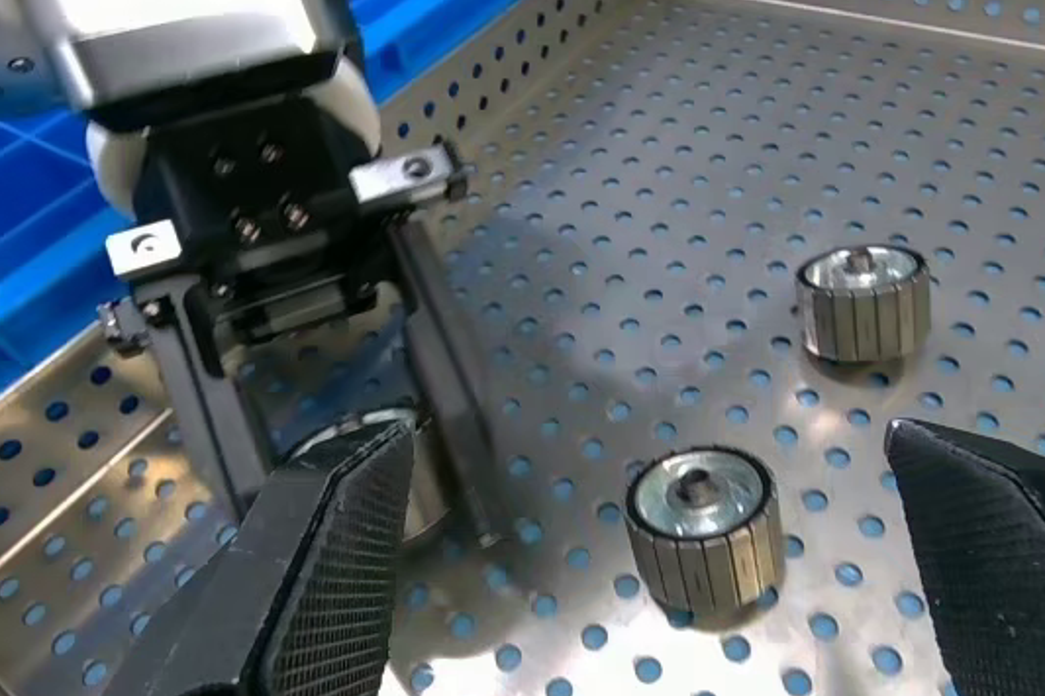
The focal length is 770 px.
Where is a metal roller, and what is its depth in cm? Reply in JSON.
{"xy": [700, 508], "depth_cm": 18.8}
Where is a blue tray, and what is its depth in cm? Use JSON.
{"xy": [26, 277], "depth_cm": 25.5}
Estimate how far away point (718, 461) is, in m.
0.199
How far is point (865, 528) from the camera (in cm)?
20.9
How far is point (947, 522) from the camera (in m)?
0.088
